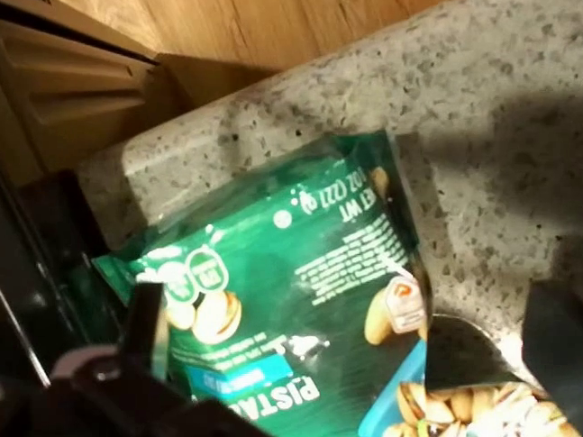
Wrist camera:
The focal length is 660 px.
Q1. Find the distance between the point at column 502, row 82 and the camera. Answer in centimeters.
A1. approximately 26.3 centimeters

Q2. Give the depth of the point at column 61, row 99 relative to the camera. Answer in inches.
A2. approximately 11.6 inches

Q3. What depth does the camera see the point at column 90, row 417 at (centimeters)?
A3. approximately 10.6 centimeters

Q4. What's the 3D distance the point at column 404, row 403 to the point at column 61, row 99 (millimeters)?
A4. approximately 196 millimeters

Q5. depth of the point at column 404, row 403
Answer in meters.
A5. approximately 0.224 meters

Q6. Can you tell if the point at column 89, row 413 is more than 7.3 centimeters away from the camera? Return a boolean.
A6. true

